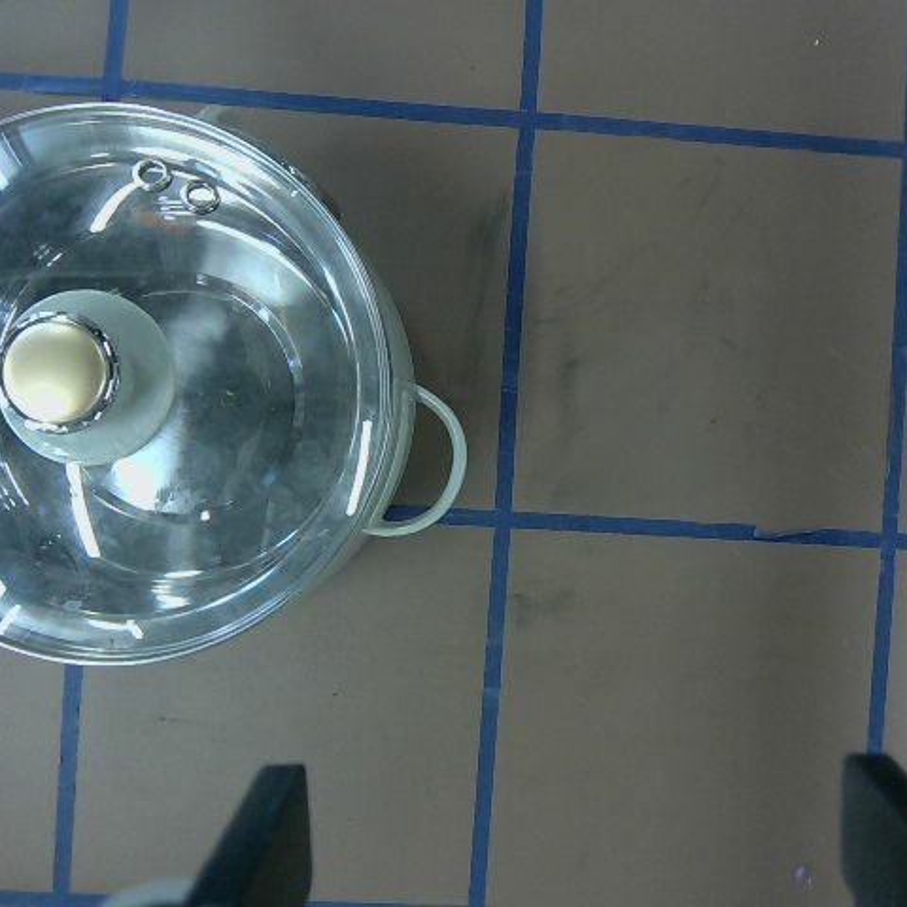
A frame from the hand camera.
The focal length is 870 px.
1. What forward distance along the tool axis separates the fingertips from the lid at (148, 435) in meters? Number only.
0.20
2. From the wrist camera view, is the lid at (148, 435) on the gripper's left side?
yep
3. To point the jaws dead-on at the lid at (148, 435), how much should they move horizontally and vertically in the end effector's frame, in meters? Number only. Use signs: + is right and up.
(-0.16, 0.05)
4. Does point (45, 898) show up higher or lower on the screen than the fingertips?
lower
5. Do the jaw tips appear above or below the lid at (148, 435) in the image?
below
